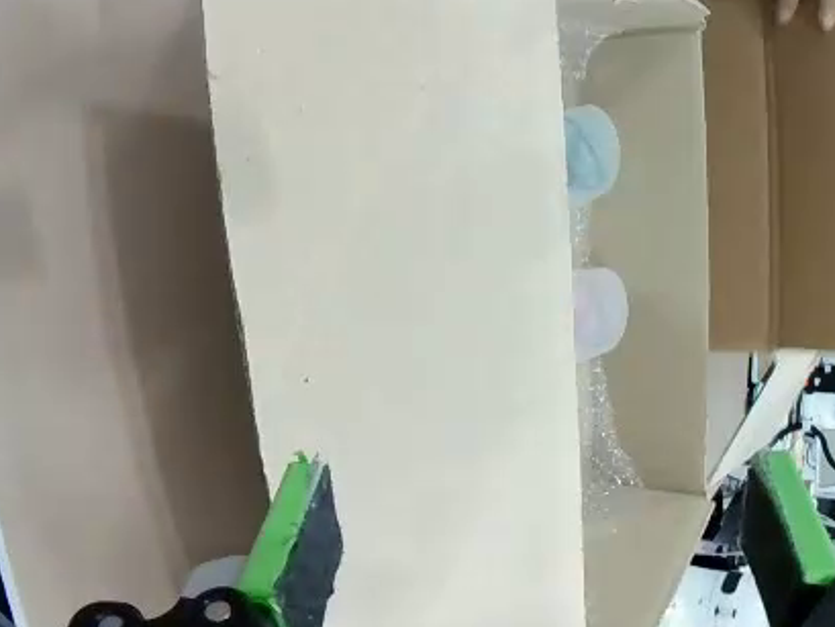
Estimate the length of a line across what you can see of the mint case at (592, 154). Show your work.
Real size: about 6.0 cm
Edges: (589, 104), (596, 198)
Size in pixels = sqrt((596 - 589)^2 + (198 - 104)^2) = 94 px
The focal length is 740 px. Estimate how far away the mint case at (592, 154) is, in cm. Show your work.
Depth = focal length * real size / size in pixels = 740 * 6.0 / 94 = 47.2 cm
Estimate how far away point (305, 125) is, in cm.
19.8
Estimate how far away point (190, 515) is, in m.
0.246
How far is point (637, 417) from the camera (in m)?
0.538
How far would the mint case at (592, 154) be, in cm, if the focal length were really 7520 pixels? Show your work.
Depth = focal length * real size / size in pixels = 7520 * 6.0 / 94 = 480.0 cm
